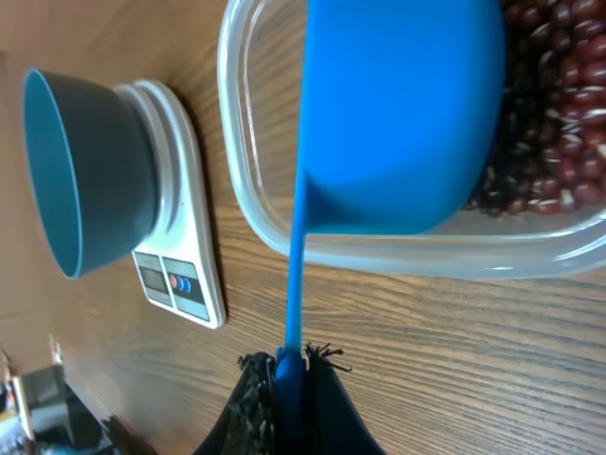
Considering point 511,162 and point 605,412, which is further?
point 605,412

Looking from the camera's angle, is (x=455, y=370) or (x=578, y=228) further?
(x=455, y=370)

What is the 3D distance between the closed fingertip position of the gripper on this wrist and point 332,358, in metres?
0.182

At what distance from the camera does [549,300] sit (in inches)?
6.51

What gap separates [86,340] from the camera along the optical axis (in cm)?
78.3

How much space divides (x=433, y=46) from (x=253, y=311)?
10.53 inches

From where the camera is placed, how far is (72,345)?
896 mm

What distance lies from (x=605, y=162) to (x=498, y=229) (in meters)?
0.038

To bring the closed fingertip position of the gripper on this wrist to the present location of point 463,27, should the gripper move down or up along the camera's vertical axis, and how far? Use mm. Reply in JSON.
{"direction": "up", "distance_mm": 82}

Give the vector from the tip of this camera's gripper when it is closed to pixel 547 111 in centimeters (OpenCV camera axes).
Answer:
(7.2, -6.8, 2.4)

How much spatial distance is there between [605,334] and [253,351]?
25.2 cm

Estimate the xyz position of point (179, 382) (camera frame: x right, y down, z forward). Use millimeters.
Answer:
(-142, 178, 471)

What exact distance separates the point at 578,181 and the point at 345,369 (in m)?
0.188

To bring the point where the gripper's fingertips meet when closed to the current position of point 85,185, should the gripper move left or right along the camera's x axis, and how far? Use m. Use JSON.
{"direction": "left", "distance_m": 0.144}

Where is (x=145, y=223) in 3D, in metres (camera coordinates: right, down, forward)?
(-0.125, -0.004, 0.325)

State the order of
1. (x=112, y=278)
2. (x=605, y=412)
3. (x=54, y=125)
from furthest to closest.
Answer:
(x=112, y=278) > (x=54, y=125) > (x=605, y=412)

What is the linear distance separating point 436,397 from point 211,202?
0.748ft

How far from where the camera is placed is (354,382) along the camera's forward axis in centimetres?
25.8

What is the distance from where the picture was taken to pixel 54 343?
105.7 cm

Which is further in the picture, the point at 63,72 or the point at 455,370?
the point at 63,72

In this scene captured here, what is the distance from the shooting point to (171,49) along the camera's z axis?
35.7 cm

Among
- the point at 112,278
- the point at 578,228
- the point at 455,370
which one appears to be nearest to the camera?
the point at 578,228

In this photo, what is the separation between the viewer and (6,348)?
3.243ft

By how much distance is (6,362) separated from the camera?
99.0 cm

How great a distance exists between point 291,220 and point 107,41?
0.413m

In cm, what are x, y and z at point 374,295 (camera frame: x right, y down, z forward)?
(4.1, 3.8, 23.3)

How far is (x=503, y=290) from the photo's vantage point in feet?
0.586
